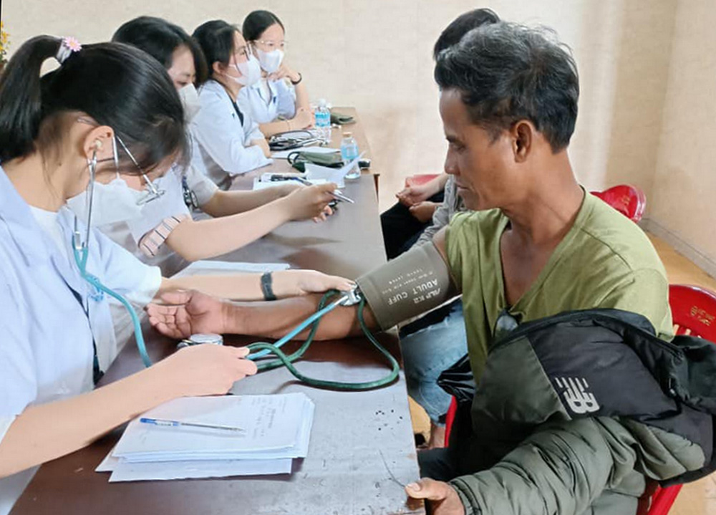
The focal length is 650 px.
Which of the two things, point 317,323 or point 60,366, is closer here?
point 60,366

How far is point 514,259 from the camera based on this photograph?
1.23 meters

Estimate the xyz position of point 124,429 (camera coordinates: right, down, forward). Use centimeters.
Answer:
(-34, 25, 94)

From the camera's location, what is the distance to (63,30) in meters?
4.32

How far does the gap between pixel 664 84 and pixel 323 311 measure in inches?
147

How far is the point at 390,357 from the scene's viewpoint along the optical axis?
1169 mm

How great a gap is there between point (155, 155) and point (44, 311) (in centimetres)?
30

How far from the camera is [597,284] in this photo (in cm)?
102

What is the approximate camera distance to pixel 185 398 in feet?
3.26

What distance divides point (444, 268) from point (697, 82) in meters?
3.12

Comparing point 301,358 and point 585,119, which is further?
point 585,119

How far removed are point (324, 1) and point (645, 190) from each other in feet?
8.03

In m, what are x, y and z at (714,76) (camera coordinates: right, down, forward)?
(1.89, -0.95, 3.45)

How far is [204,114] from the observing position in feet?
8.69

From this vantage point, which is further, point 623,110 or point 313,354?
point 623,110

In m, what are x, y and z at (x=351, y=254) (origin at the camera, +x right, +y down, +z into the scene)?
(-0.02, -0.01, 1.69)

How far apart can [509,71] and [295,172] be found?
65.7 inches

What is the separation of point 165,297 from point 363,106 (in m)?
3.36

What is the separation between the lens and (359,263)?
1.62m

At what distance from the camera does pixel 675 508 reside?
6.03 feet

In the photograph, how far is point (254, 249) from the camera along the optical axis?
5.88 ft

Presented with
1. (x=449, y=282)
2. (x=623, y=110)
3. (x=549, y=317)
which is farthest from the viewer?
(x=623, y=110)

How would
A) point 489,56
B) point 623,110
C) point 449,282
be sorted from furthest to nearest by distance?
point 623,110 → point 449,282 → point 489,56
